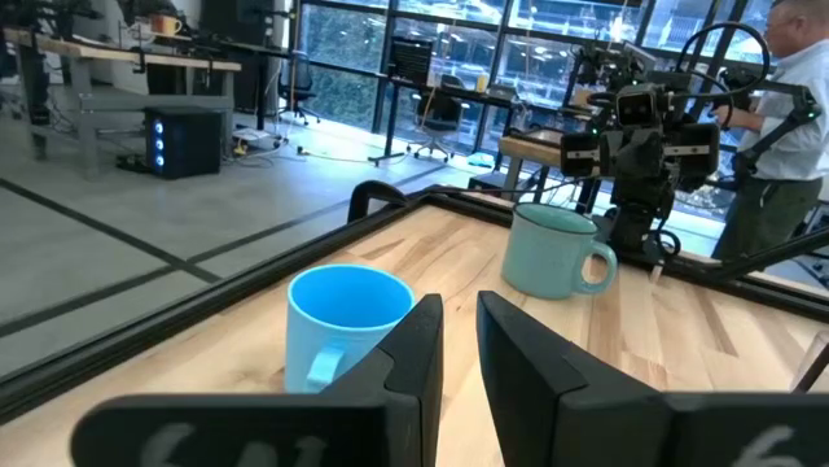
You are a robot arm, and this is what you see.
If the image is covered over from the bottom upward, is the cup hidden before the teal-green mug located at x=551, y=247?
No.
As a shutter curtain closes across the frame starting from the right, which is hidden last, the blue mug located at x=350, y=300 or the cup?
The cup.
Splitting the image with a vertical line between the cup and the teal-green mug located at x=551, y=247, is the cup in the right or left part?
Left.
In a camera frame with z pointing forward, is the z-offset from the teal-green mug located at x=551, y=247 to the cup positive or negative?
Positive.
A helper must lay a rope straight from the camera to one object. Which requires the shortest rope, the blue mug located at x=350, y=300 or the teal-green mug located at x=551, y=247?
The blue mug.
Turn the picture upside down. Is the blue mug located at x=350, y=300 now to the left or right of the teal-green mug located at x=551, y=247?
Right.
